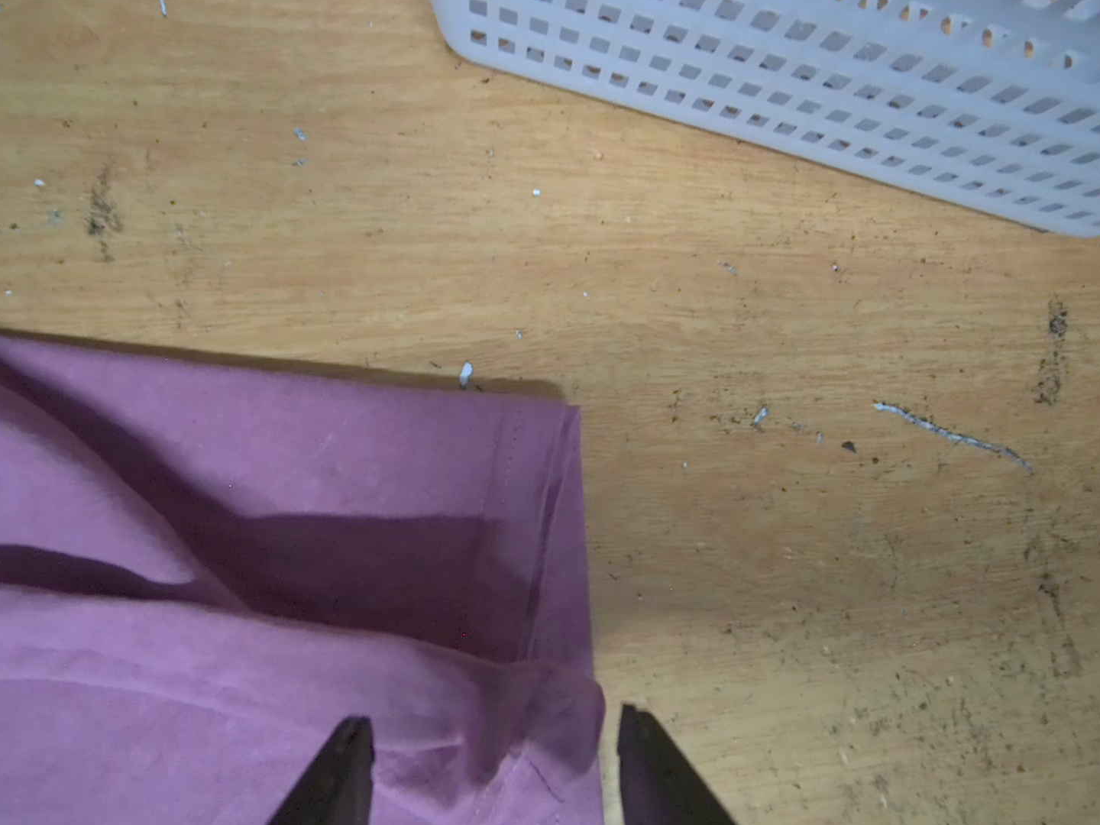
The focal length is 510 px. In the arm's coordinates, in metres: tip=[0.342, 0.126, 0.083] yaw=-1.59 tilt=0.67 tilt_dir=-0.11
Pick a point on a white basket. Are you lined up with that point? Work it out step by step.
White basket: pixel (1020, 106)
Where the gripper would land if lowered vertically: (468, 686)
Offset right in the image: about 0.159 m
Offset up in the image: about 0.154 m
Image right, in the arm's axes = (cos(yaw), sin(yaw)) = (cos(-1.59), sin(-1.59)) = (-0.019, -1.000)
Image up, in the arm's axes = (-sin(yaw), cos(yaw)) = (1.000, -0.019)
Move = offset right * image right + offset up * image up = 0.159 * (-0.019, -1.000) + 0.154 * (1.000, -0.019) = (0.151, -0.162) m
New position = tip + move = (0.342, 0.126) + (0.151, -0.162) = (0.493, -0.036) m
Length of the move = sqrt(0.151^2 + (-0.162)^2) = 0.221 m
Lined up (within 0.02 m)? 0.221 >= 0.02, so no
